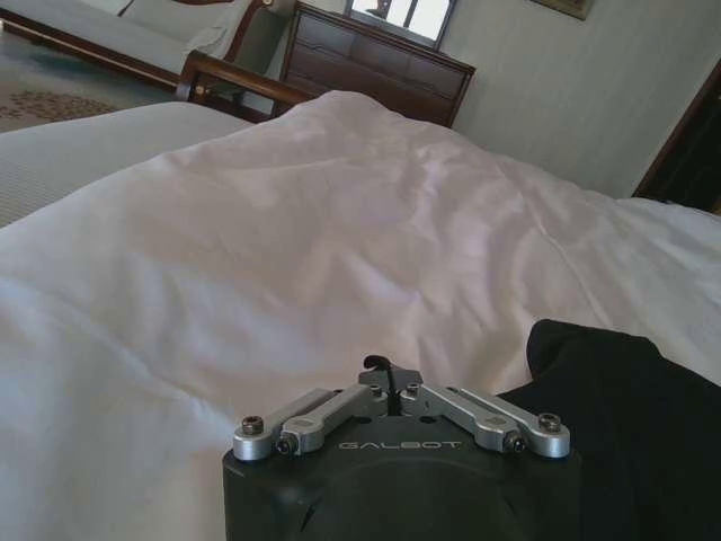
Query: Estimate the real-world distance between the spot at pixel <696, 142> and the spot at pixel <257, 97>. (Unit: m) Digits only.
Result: 3.11
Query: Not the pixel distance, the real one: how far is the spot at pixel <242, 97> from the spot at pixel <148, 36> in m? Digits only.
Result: 0.70
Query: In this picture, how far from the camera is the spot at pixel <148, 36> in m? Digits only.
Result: 2.74
